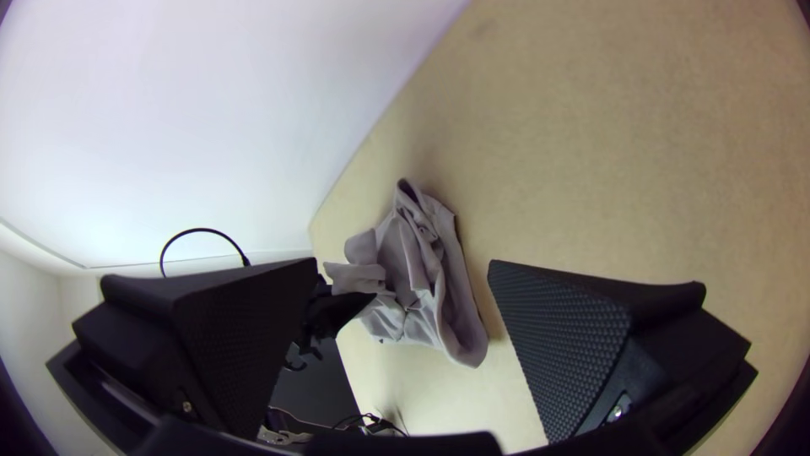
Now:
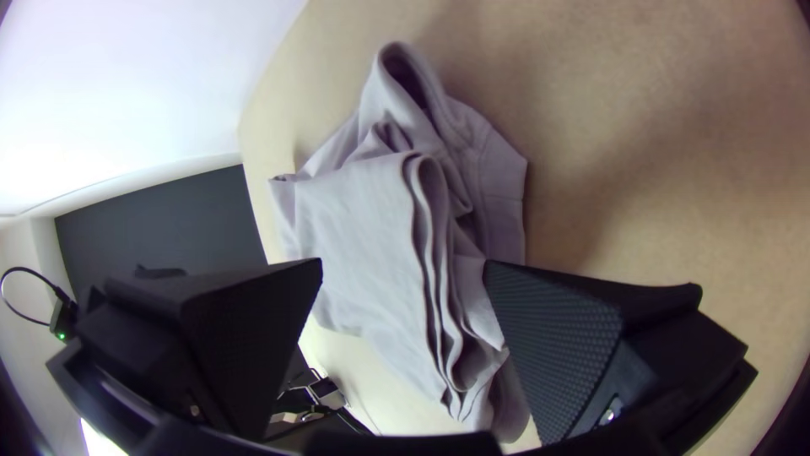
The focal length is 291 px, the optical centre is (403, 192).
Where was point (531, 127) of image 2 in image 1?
[453, 201]
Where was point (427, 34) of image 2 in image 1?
[417, 169]
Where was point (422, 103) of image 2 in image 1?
[415, 200]
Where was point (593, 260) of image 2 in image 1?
[483, 247]
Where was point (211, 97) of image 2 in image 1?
[294, 202]
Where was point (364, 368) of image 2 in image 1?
[408, 382]
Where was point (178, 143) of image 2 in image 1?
[259, 236]
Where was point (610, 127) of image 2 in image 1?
[475, 194]
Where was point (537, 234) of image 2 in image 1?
[464, 243]
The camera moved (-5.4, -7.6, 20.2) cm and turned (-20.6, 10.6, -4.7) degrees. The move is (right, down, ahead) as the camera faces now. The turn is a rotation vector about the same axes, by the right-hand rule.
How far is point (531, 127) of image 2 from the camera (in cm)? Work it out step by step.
In image 1: (453, 201)
Lens distortion: too large to triangulate
Depth by eye ≈ 11.5 cm
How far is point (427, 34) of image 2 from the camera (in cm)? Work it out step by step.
In image 1: (417, 169)
Lens distortion: too large to triangulate
Depth by eye ≈ 14.3 cm
